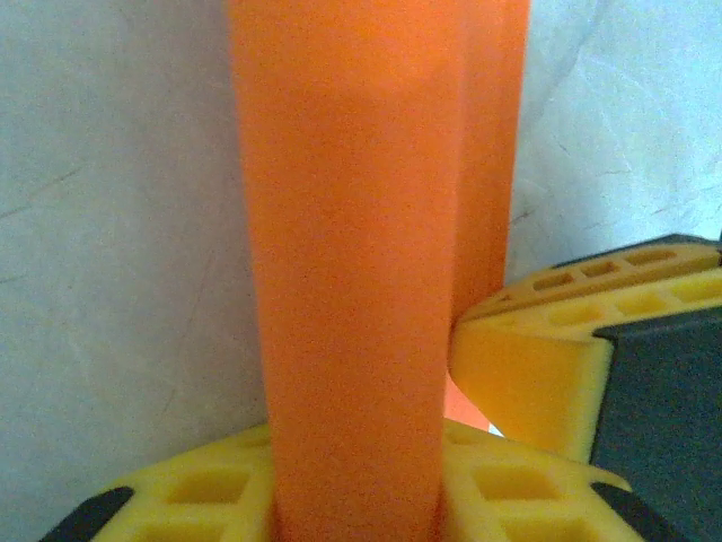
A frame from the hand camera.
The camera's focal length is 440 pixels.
**From the surface at <185, 326>, how far is the surface at <416, 281>?
[A] 9 cm
[B] 4 cm**
B

**Can you tell if the surface at <187, 424> is more than 10 cm away from the camera?
[A] Yes
[B] No**
B

**Am I right that the surface at <626, 165> is closer to the camera than the surface at <705, 403>, or not?
[A] No
[B] Yes**
A

**the depth at the surface at <248, 482>?
[A] 7 cm
[B] 3 cm
[C] 2 cm
[D] 13 cm**
A

**what is distance of the surface at <416, 281> to the camera
[A] 5 cm
[B] 1 cm
[C] 11 cm
[D] 3 cm**
A

**How far off is the surface at <187, 424> from the surface at <146, 497> (cm)? Round it.**
2 cm

**Could you estimate how far the surface at <146, 497> is from the camera?
[A] 6 cm
[B] 44 cm
[C] 23 cm
[D] 12 cm**
A

